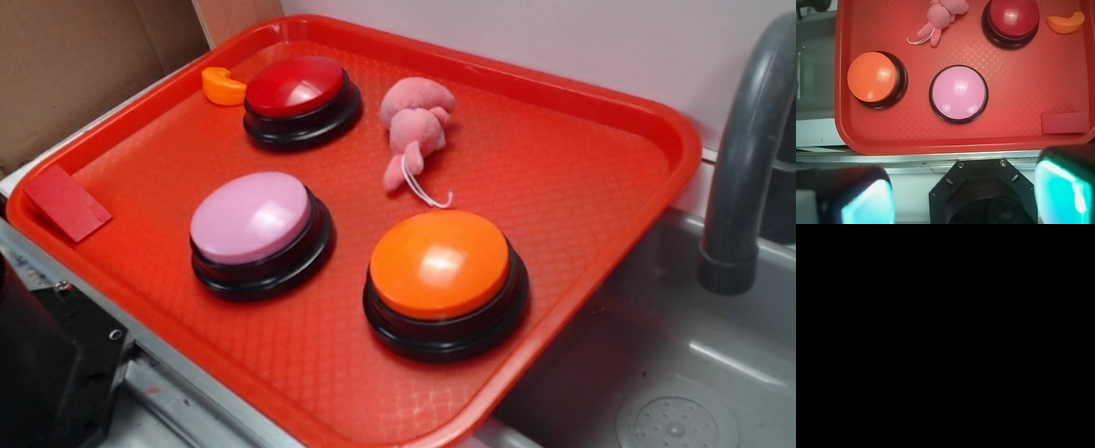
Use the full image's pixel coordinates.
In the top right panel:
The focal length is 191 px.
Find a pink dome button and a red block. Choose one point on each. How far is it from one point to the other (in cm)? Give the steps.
Pink dome button: pixel (959, 92), depth ≈ 26.0 cm
Red block: pixel (1066, 123), depth ≈ 28.5 cm
Gap in the image plane ≈ 16.8 cm
Depth gap = 28.5 − 26.0 = 2.5 cm
Straight-line distance = √(gap in the image plane² + depth gap²) = √(16.8² + 2.5²) = 17.0 cm
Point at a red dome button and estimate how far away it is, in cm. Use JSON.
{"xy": [1012, 14], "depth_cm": 26.4}
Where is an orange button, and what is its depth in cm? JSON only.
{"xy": [873, 77], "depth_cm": 25.7}
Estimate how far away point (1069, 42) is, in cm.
30.1
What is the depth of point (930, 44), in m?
0.297
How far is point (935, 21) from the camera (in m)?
0.274
